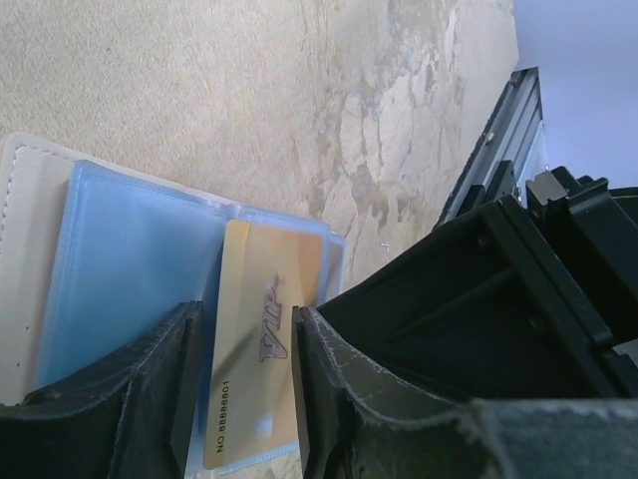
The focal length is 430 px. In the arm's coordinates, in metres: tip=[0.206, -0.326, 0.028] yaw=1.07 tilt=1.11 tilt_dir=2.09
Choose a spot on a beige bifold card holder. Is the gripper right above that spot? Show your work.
Beige bifold card holder: at (105, 246)
Going straight down, the gripper lands at: (238, 311)
Gap right in the picture ≈ -0.048 m
Gap up in the picture ≈ 0.021 m
Picture right, in the arm's axes = (cos(yaw), sin(yaw)) = (cos(1.07), sin(1.07)) = (0.480, 0.877)
Picture up, in the arm's axes = (-sin(yaw), cos(yaw)) = (-0.877, 0.480)
Move = gap right * picture right + gap up * picture up = -0.048 * (0.480, 0.877) + 0.021 * (-0.877, 0.480) = (-0.041, -0.032) m
New position = tip + move = (0.206, -0.326) + (-0.041, -0.032) = (0.165, -0.358) m
Length of the move = sqrt((-0.041)^2 + (-0.032)^2) = 0.052 m
Lined up (within 0.02 m)? 0.052 >= 0.02, so no
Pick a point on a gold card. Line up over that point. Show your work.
Gold card: at (272, 254)
Going straight down, the gripper lands at: (238, 311)
Gap right in the picture ≈ 0.017 m
Gap up in the picture ≈ 0.019 m
Picture right, in the arm's axes = (cos(yaw), sin(yaw)) = (cos(1.07), sin(1.07)) = (0.480, 0.877)
Picture up, in the arm's axes = (-sin(yaw), cos(yaw)) = (-0.877, 0.480)
Move = gap right * picture right + gap up * picture up = 0.017 * (0.480, 0.877) + 0.019 * (-0.877, 0.480) = (-0.009, 0.024) m
New position = tip + move = (0.206, -0.326) + (-0.009, 0.024) = (0.197, -0.302) m
Length of the move = sqrt((-0.009)^2 + 0.024^2) = 0.026 m
Lined up already (within 0.02 m)? 0.026 >= 0.02, so no
